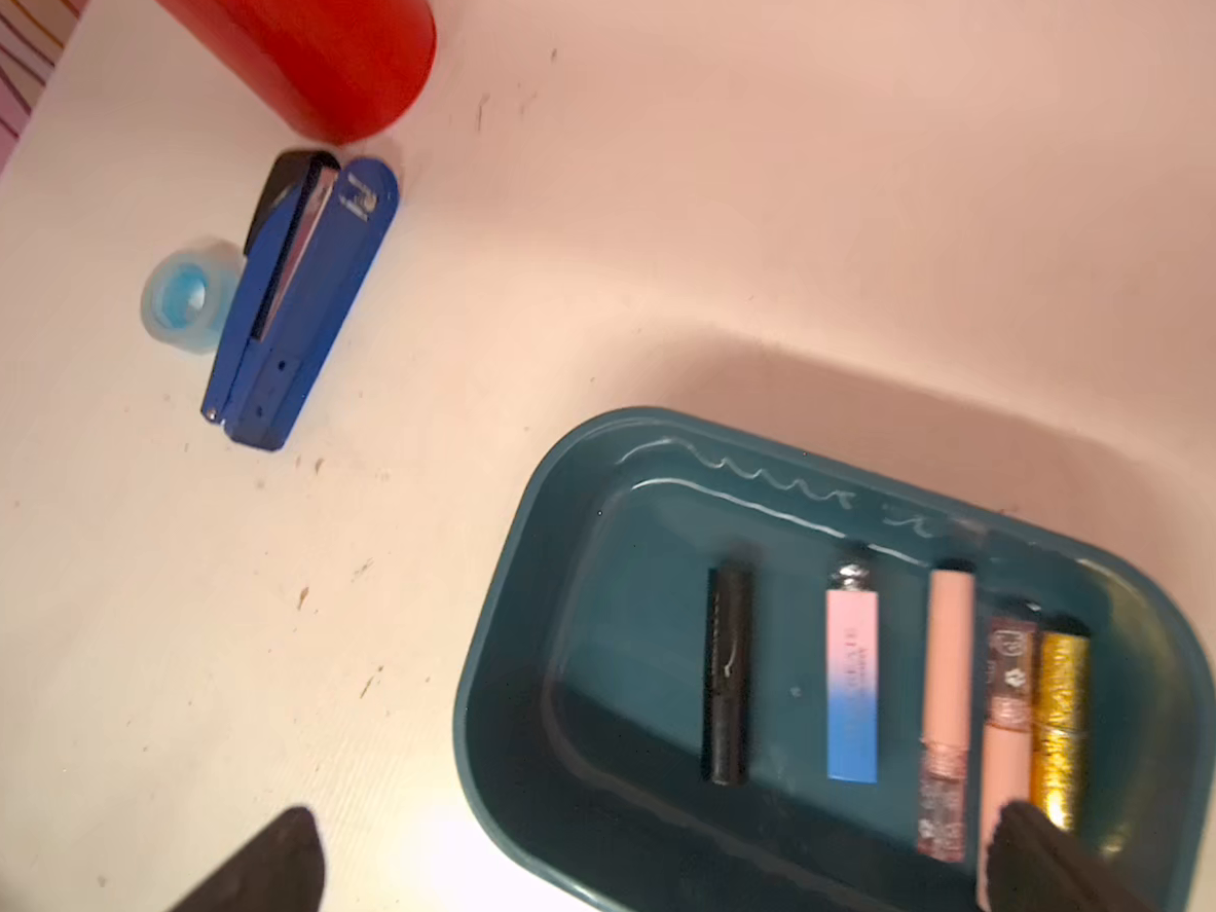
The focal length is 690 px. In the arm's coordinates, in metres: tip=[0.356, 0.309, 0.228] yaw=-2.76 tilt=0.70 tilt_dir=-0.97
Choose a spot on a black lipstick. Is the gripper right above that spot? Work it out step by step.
Black lipstick: pixel (729, 677)
Where the gripper would land: (764, 686)
Gap right in the image ~ -0.016 m
Gap up in the image ~ 0.004 m
Image right, in the arm's axes = (cos(yaw), sin(yaw)) = (cos(-2.76), sin(-2.76)) = (-0.928, -0.372)
Image up, in the arm's axes = (-sin(yaw), cos(yaw)) = (0.372, -0.928)
Move = gap right * image right + gap up * image up = -0.016 * (-0.928, -0.372) + 0.004 * (0.372, -0.928) = (0.016, 0.002) m
New position = tip + move = (0.356, 0.309) + (0.016, 0.002) = (0.372, 0.311) m
Distance to move = sqrt(0.016**2 + 0.002**2) = 0.016 m
Lined up (within 0.02 m)? 0.016 < 0.02, so yes
